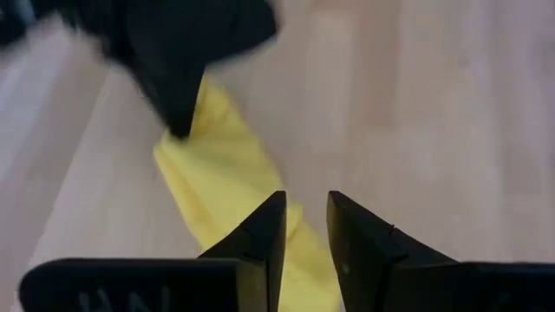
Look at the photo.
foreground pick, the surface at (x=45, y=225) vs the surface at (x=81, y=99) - The surface at (x=45, y=225).
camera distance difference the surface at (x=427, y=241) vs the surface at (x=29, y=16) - 11cm.
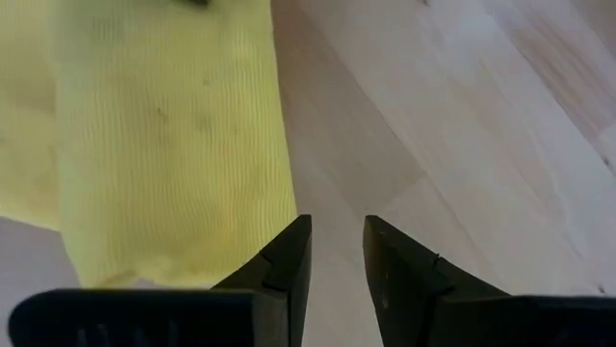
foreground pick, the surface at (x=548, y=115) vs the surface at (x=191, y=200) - The surface at (x=191, y=200).
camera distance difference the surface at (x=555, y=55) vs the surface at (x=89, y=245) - 6cm.
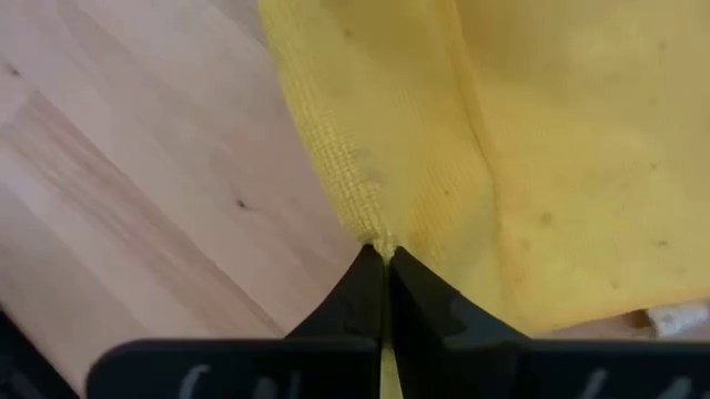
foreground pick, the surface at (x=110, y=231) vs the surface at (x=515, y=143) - The surface at (x=515, y=143).
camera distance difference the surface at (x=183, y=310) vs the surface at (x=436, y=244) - 4cm.
